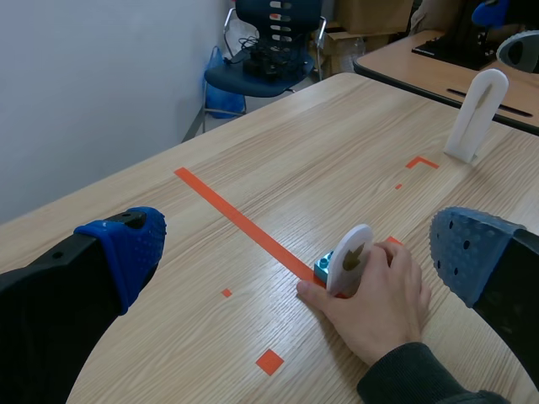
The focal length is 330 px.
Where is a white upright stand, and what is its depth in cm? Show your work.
Position in the image: (476, 114)
Endpoints: (455, 156), (498, 69)
Span in pixels = √((498 − 455)² + (156 − 69)²) = 97 px
True span ≈ 14.7 cm
Distance = focal length × true span / span in pixels = 330 × 14.7 / 97 = 50.0 cm
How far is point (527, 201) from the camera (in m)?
0.484
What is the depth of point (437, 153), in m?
0.571
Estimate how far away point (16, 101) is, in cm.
73.8
